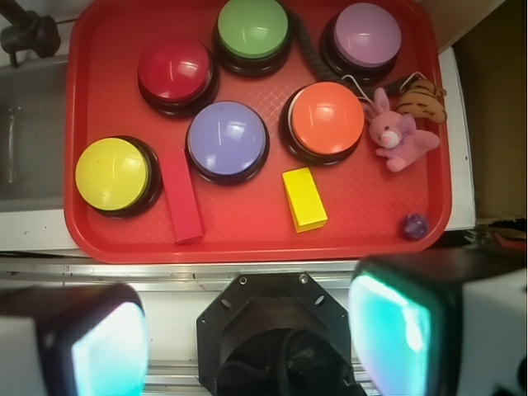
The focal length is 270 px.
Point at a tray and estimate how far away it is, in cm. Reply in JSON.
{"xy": [248, 224], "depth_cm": 31.3}
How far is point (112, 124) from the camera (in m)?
0.32
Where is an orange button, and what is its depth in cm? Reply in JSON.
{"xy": [327, 119], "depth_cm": 27.1}
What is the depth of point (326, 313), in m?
0.29
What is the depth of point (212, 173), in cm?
28.0
